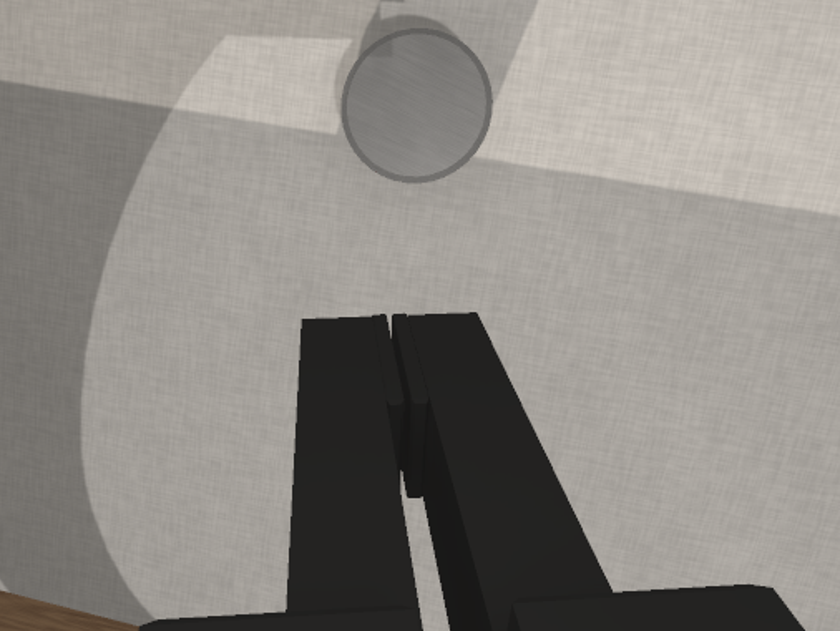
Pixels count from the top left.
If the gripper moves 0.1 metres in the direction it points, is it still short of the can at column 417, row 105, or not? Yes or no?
Yes
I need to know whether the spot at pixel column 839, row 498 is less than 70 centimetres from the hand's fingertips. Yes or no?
Yes
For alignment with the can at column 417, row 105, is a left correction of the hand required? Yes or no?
No
